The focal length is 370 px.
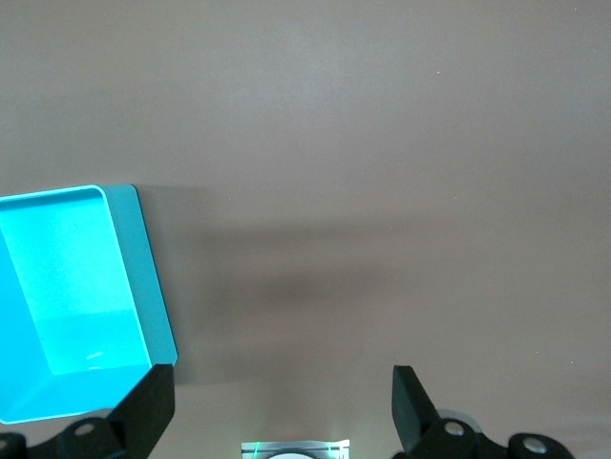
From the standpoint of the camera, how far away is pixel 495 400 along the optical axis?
0.649 m

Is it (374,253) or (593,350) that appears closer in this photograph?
(374,253)

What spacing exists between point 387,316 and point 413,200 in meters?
0.194

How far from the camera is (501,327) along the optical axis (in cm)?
61.3

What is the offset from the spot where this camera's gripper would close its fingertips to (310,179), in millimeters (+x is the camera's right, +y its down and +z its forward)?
(14, -143, 388)

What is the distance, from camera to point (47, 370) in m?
0.624

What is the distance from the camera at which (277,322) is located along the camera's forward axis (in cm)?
61.3

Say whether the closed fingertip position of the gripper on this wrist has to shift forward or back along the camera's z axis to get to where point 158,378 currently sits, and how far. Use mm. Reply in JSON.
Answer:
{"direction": "back", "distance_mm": 28}

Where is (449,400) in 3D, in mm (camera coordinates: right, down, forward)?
(249, 294, 650)

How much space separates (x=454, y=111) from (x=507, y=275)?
273 mm

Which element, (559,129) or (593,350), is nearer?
(559,129)

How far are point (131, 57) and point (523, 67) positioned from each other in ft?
1.794

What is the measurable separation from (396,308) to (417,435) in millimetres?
506

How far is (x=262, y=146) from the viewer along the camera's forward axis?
1.773 feet

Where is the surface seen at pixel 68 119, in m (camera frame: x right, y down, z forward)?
(-0.348, -0.166, 0.532)

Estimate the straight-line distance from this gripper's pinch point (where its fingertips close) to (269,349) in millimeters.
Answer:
484

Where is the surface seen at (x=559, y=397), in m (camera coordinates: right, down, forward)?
(0.444, 0.288, 0.647)

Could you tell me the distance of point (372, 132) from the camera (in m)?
0.534

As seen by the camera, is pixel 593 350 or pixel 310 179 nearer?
pixel 310 179

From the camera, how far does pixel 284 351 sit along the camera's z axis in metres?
0.627

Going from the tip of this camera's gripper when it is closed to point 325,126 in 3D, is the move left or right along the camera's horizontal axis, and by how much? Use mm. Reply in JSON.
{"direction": "right", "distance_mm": 34}

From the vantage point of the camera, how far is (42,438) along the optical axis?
2.197 feet

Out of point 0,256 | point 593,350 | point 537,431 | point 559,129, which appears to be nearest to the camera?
point 559,129

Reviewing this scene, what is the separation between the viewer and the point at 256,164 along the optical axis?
547mm

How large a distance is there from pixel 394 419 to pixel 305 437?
0.611m

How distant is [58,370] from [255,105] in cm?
55.9

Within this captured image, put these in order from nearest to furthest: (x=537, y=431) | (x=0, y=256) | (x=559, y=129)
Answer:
(x=559, y=129) < (x=0, y=256) < (x=537, y=431)
